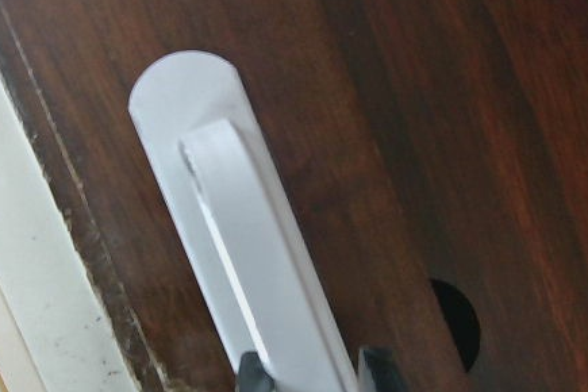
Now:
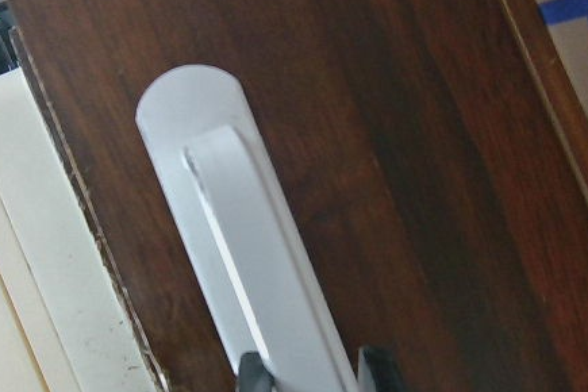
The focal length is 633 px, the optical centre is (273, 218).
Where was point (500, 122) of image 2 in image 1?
[560, 76]
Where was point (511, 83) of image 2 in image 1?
[575, 27]
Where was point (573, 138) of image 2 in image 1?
out of view
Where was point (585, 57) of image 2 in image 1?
out of view
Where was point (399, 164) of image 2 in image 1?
[437, 127]
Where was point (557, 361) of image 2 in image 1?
out of view
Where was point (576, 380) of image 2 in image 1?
out of view
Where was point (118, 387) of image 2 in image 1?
out of view
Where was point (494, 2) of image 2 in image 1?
out of view
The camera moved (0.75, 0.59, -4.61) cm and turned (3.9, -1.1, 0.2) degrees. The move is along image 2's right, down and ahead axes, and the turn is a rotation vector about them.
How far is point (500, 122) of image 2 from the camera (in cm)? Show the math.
Same point in image 1: (560, 76)
Lens distortion: small
Without the rotation = (560, 76) rotated by (-3.9, 1.1, -0.2) degrees = (571, 119)
Shift in x = 571 - 500 = 71 px
Pixels from centre = 571 - 273 = 298 px
Depth = (focal length * move right - pixels from centre * move ahead) / shift = (633 * 0.75 - 298 * (-4.61)) / 71 = (474.75 - (-1373.78)) / 71 = 1848.53 / 71 = 26.0 cm
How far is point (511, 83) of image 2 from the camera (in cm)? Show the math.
Same point in image 1: (575, 27)
Lens distortion: small
Without the rotation = (575, 27) rotated by (-3.9, 1.1, -0.2) degrees = (584, 71)
Shift in x = 584 - 511 = 73 px
Pixels from centre = 584 - 273 = 311 px
Depth = (focal length * move right - pixels from centre * move ahead) / shift = (633 * 0.75 - 311 * (-4.61)) / 73 = (474.75 - (-1433.71)) / 73 = 1908.46 / 73 = 26.1 cm
